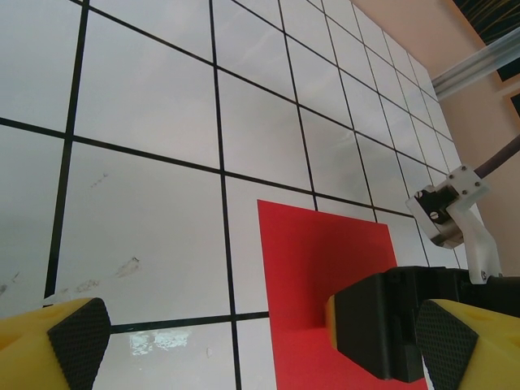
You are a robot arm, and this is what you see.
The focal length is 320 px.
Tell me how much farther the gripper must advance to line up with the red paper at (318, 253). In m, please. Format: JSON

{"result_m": 0.153}

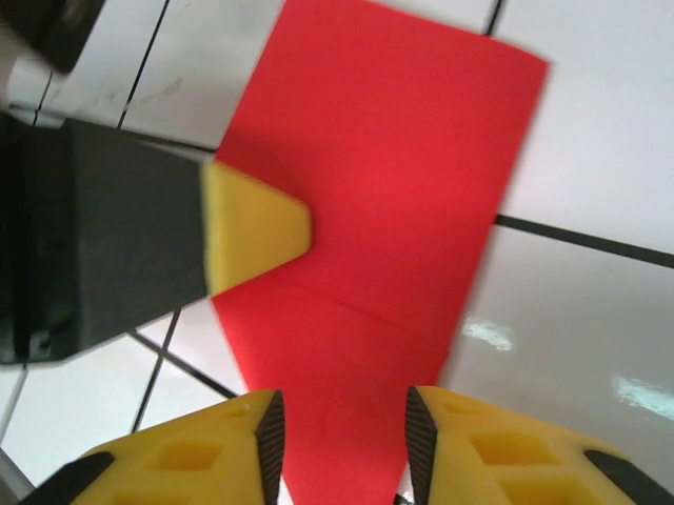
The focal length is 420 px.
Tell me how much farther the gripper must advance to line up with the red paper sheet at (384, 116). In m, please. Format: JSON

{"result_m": 0.104}

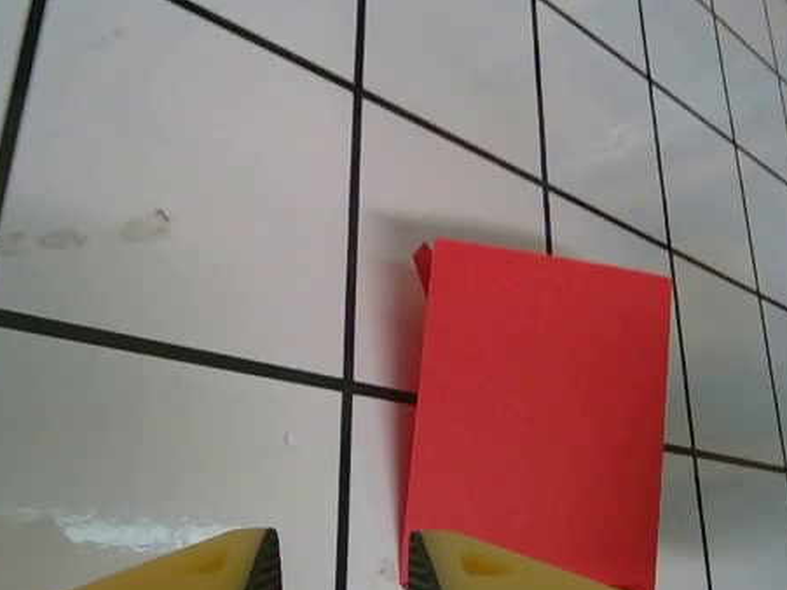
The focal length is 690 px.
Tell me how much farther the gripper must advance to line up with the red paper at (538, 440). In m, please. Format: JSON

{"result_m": 0.098}

